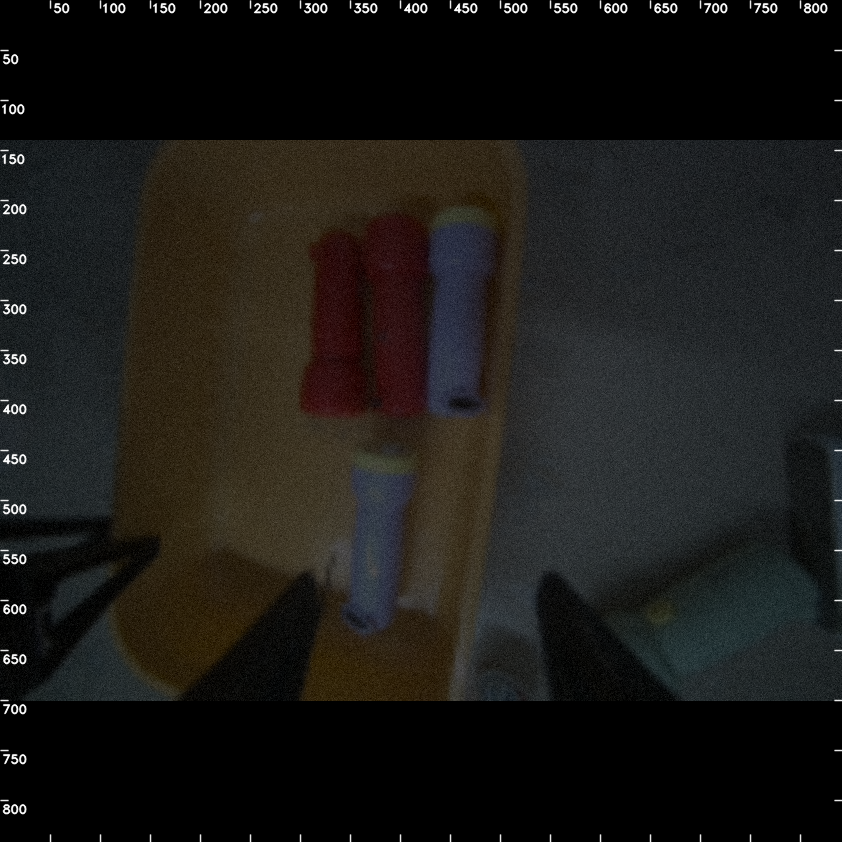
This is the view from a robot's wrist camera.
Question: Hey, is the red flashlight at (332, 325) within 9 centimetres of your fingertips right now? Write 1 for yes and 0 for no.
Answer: 0

